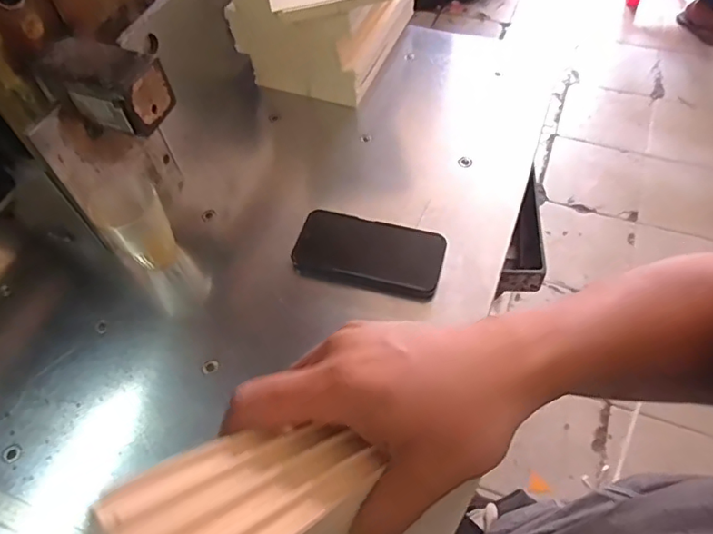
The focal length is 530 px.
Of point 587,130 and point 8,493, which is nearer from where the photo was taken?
point 8,493

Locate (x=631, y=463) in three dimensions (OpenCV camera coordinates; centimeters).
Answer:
(59.1, 42.2, 113.7)

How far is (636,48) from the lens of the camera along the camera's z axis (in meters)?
1.826

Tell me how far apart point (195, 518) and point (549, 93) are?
1.862 metres

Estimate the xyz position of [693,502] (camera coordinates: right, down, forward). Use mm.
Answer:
(135, 94, 211)

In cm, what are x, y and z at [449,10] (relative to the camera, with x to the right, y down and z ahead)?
(35.5, -98.0, 199.6)

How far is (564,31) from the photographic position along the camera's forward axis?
186.8cm

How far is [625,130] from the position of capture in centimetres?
164.8

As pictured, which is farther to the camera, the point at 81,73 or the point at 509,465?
the point at 509,465

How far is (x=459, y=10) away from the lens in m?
1.991

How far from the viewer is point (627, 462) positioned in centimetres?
114.2

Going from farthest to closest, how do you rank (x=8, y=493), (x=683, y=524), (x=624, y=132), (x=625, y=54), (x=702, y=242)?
(x=625, y=54)
(x=624, y=132)
(x=702, y=242)
(x=8, y=493)
(x=683, y=524)

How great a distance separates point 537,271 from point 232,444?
571mm

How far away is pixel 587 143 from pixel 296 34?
48.22 inches

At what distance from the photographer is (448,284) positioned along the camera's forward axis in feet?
1.886

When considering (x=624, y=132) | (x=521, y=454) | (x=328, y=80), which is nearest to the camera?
(x=328, y=80)

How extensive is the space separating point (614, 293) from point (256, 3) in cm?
54.3

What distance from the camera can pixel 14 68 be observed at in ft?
1.609

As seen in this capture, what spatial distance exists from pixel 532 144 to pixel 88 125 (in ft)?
4.671

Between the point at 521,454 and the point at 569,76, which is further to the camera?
the point at 569,76

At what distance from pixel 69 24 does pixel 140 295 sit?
11.71 inches

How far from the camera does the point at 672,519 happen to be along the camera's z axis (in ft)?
0.700

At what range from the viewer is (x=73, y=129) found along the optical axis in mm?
526
